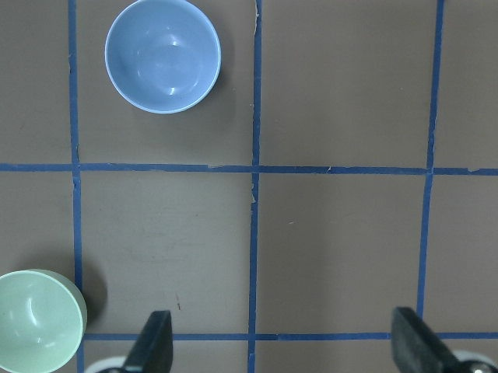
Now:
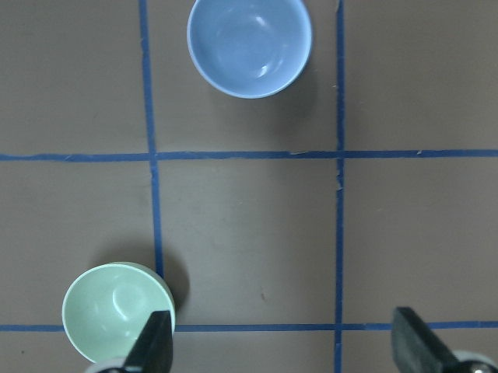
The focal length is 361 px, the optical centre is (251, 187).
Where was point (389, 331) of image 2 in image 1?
[304, 343]
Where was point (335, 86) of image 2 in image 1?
[250, 106]
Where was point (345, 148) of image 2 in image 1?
[260, 163]
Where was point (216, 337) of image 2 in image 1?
hidden
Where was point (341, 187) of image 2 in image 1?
[256, 200]
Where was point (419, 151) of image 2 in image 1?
[329, 168]
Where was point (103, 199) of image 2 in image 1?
[25, 206]
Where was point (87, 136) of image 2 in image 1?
[12, 145]
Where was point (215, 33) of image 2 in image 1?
[136, 52]
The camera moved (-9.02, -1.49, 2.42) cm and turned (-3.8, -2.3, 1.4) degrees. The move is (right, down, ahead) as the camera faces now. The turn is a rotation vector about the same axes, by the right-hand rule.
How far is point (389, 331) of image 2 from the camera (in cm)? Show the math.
Same point in image 1: (304, 343)
Lens distortion: small
With the camera's turn undone = (304, 343) rotated by (3.8, 2.3, -1.4) degrees = (321, 315)
Parallax in x = 321 − 389 = -68 px
Pixels from centre = 321 − 251 = 70 px
Depth = (focal length × move right − pixels from centre × move ahead) / parallax = (361 × (-9.02) − 70 × 2.42) / (-68) = (-3256.22 − 169.4) / (-68) = -3425.62 / (-68) = 50.4 cm
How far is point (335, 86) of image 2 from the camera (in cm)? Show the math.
Same point in image 1: (250, 106)
Lens distortion: small
With the camera's turn undone = (250, 106) rotated by (3.8, 2.3, -1.4) degrees = (262, 80)
Parallax in x = 262 − 335 = -73 px
Pixels from centre = 262 − 251 = 11 px
Depth = (focal length × move right − pixels from centre × move ahead) / parallax = (361 × (-9.02) − 11 × 2.42) / (-73) = (-3256.22 − 26.62) / (-73) = -3282.84 / (-73) = 45.0 cm
